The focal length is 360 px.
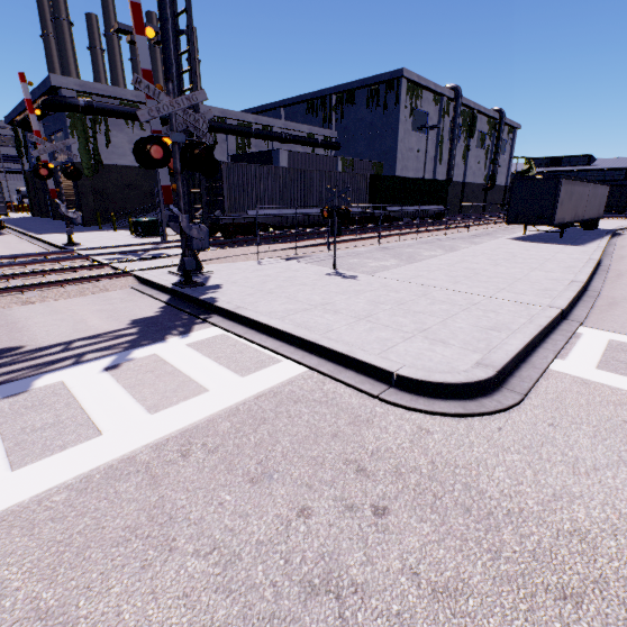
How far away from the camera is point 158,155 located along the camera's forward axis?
8.60 meters

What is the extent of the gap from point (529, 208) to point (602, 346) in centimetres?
1773

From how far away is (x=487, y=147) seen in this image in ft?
194

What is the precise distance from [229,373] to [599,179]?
7991 cm

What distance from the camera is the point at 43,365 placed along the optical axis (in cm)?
597

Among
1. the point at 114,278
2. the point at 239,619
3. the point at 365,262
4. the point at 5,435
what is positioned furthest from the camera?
the point at 365,262

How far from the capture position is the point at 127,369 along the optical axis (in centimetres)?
586

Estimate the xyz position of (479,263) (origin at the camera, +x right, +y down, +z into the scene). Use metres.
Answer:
(6.44, -1.96, 13.88)

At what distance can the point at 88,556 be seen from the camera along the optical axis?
2847 millimetres

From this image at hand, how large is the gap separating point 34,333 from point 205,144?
5.96 meters

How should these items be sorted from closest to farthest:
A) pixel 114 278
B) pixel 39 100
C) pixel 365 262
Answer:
pixel 114 278 < pixel 365 262 < pixel 39 100

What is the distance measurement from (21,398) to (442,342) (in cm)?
645

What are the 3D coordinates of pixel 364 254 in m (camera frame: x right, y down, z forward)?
(2.44, -2.83, 17.05)

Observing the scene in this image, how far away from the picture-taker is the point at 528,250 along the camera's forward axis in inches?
694

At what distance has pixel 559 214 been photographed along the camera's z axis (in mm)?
21084

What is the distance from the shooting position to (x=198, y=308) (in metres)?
8.78

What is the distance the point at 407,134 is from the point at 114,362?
4478cm

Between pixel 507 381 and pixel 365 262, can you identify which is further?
pixel 365 262

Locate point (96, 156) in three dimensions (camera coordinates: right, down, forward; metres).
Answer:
(-17.61, -12.73, 28.98)

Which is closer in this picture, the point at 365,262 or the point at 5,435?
the point at 5,435

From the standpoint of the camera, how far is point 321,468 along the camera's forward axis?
376 cm

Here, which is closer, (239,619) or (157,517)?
(239,619)

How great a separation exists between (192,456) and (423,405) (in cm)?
289
